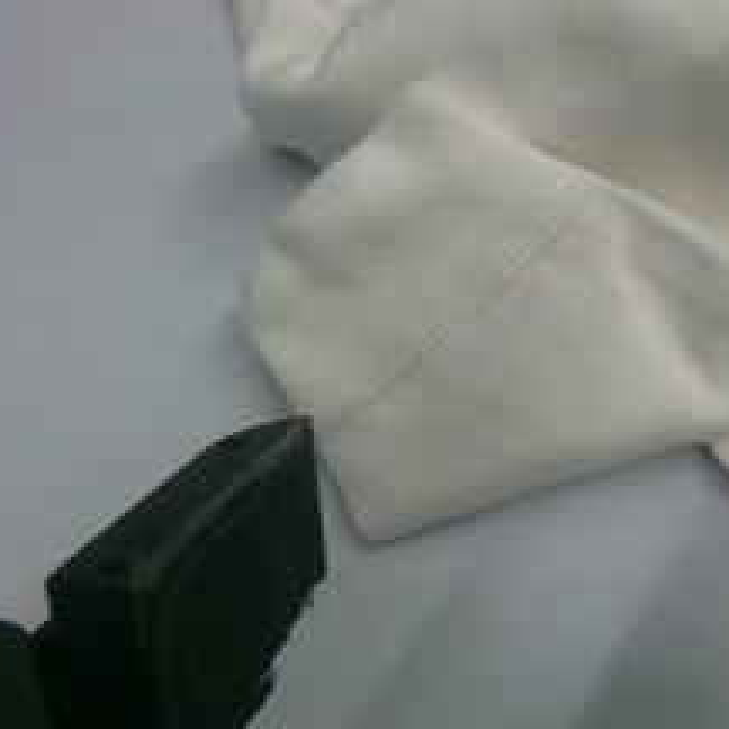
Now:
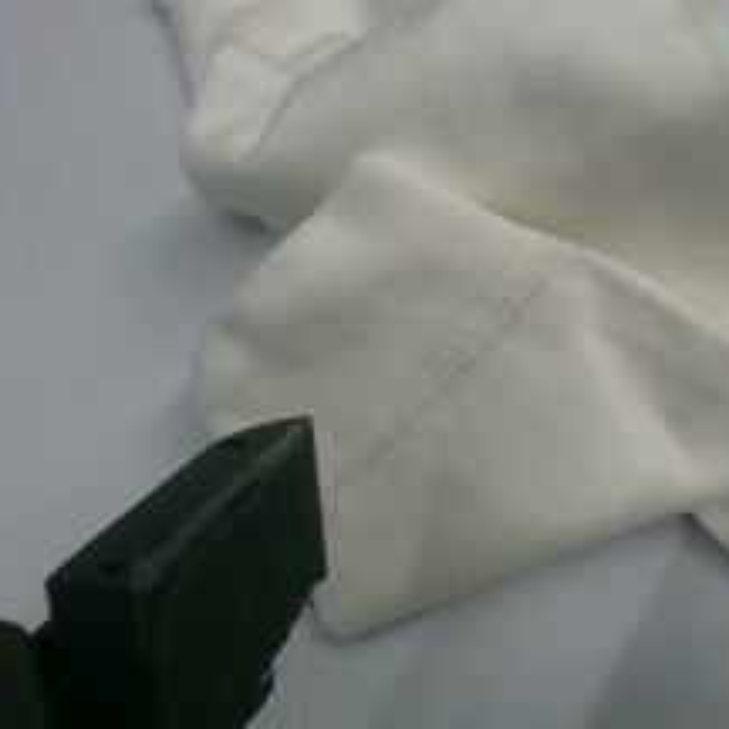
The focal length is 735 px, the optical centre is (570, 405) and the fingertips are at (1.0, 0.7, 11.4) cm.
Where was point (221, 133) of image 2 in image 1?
[277, 65]
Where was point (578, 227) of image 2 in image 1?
[613, 166]
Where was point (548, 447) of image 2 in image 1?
[576, 367]
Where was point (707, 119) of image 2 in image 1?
out of view
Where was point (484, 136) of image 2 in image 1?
[528, 73]
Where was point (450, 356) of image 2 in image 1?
[487, 277]
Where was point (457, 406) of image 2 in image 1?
[491, 325]
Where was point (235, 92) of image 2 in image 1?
[291, 28]
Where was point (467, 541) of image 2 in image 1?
[496, 453]
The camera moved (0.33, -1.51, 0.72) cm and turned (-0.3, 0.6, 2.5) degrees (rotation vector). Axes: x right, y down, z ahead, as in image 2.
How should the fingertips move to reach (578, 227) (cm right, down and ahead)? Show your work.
In image 1: (613, 166)
Lens distortion: small
With the camera's turn undone = (613, 166) rotated by (0.3, -0.6, -2.5) degrees = (595, 160)
Disparity in y = 160 − 227 = -67 px
Pixels from centre = 160 − 405 = -245 px
Depth = (focal length × move down − pixels from centre × move ahead) / disparity = (735 × (-1.51) − (-245) × 0.72) / (-67) = (-1109.85 − (-176.4)) / (-67) = -933.45 / (-67) = 13.9 cm
Right of the camera = (x − centre x) × depth / focal length = (578 − 570) × 13.9 / 735 = 0.2 cm
Down from the camera = (y − centre y) × depth / focal length = (227 − 405) × 13.9 / 735 = -3.4 cm
Offset = (right, down, depth) − fingertips = (0.2, -3.4, 13.9) − (1.0, 0.7, 11.4) = (-0.8, -4.1, 2.5) cm
Would the fingertips close on that exact spot? no
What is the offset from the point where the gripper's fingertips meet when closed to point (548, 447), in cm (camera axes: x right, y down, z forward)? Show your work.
In image 1: (576, 367)
Lens distortion: small
With the camera's turn undone = (576, 367) rotated by (0.3, -0.6, -2.5) degrees = (567, 363)
Disparity in y = 363 − 447 = -84 px
Pixels from centre = 363 − 405 = -42 px
Depth = (focal length × move down − pixels from centre × move ahead) / disparity = (735 × (-1.51) − (-42) × 0.72) / (-84) = (-1109.85 − (-30.24)) / (-84) = -1079.61 / (-84) = 12.9 cm
Right of the camera = (x − centre x) × depth / focal length = (548 − 570) × 12.9 / 735 = -0.4 cm
Down from the camera = (y − centre y) × depth / focal length = (447 − 405) × 12.9 / 735 = 0.7 cm
Offset = (right, down, depth) − fingertips = (-0.4, 0.7, 12.9) − (1.0, 0.7, 11.4) = (-1.4, 0.0, 1.5) cm
Would the fingertips close on that exact spot? maybe
